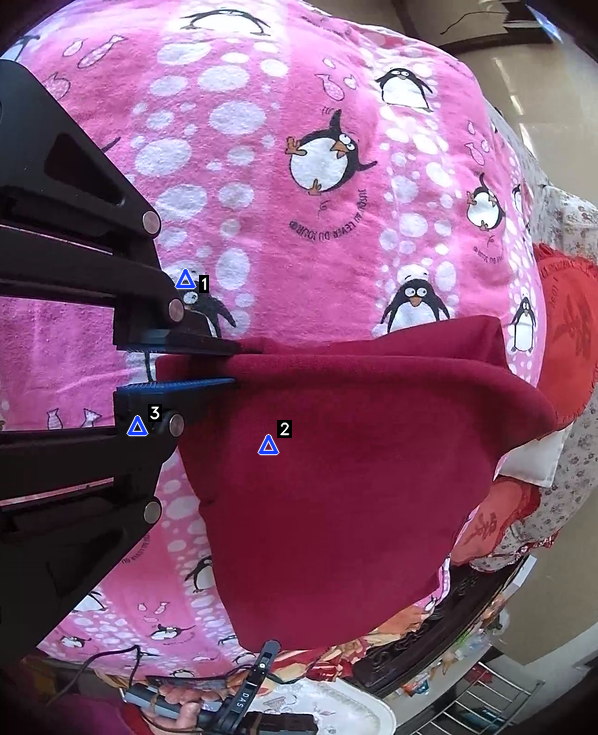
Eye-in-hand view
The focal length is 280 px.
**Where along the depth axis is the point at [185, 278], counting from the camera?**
11.6 cm

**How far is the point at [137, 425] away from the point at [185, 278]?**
7.2 cm

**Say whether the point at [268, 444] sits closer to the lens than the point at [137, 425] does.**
no

